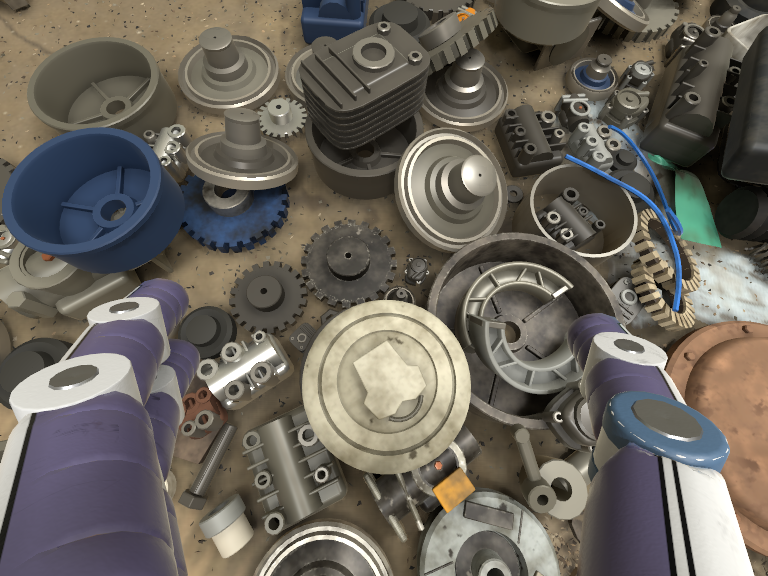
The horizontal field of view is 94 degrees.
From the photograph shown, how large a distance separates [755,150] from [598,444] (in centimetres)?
36.0

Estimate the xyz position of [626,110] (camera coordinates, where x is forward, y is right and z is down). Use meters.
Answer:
(0.394, 0.268, -0.196)

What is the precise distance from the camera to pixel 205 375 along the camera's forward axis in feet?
0.897

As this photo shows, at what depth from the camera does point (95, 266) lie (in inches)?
10.50

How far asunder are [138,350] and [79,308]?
300 millimetres

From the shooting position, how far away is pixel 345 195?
1.203 feet

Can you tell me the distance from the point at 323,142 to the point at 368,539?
0.369 m

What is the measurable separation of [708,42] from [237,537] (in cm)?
64.8

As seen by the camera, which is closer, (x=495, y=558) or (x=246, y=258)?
(x=495, y=558)

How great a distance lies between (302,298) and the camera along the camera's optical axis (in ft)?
1.070

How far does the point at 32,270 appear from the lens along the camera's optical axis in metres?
0.284

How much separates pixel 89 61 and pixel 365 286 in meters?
0.391

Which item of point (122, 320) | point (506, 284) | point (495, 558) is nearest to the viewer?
point (122, 320)

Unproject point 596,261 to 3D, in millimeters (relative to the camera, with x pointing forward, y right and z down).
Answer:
(319, 190, -24)

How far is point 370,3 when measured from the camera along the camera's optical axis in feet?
1.552

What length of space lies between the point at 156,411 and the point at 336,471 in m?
0.204

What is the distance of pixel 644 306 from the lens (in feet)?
1.124

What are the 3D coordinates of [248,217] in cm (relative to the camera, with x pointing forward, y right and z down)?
(34.5, -13.1, -6.8)

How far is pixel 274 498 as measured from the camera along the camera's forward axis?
259mm

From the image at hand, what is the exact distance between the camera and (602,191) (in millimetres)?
352

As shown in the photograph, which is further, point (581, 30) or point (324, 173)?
point (581, 30)

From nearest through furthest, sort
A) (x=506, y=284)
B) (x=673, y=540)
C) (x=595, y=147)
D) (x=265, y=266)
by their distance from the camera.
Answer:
(x=673, y=540) < (x=506, y=284) < (x=265, y=266) < (x=595, y=147)

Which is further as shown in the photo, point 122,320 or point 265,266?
point 265,266
